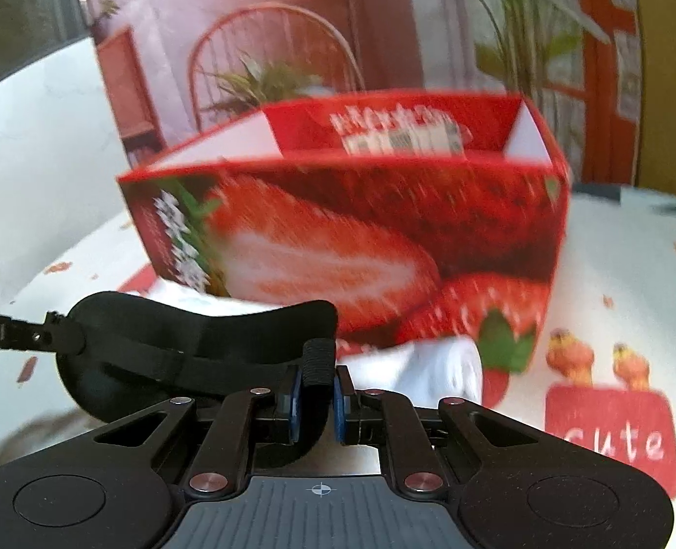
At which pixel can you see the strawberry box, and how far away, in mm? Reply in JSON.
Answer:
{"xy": [359, 241], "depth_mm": 195}

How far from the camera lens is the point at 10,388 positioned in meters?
0.246

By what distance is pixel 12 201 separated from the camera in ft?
2.678

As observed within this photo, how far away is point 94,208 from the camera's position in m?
1.064

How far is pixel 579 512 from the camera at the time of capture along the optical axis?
0.041 metres

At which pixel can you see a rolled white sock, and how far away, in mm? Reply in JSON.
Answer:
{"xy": [437, 368], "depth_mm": 165}

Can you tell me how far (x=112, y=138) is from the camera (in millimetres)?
1015

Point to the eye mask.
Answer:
(178, 334)

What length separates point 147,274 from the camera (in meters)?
0.384

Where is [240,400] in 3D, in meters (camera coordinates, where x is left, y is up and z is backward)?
(0.025, -0.032, -0.088)

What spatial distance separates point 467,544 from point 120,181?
31.2 centimetres

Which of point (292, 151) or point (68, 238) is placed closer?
point (292, 151)

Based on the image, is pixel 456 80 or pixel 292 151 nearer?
pixel 292 151

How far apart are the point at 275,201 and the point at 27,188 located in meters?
1.195

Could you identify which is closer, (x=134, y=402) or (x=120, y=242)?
(x=134, y=402)

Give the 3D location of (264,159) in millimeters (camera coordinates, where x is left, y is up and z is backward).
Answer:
(39, 63, -191)

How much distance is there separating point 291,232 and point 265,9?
62.2cm

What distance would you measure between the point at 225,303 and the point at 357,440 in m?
0.212

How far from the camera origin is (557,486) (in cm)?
4.9

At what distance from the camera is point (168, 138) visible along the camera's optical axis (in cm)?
84.7
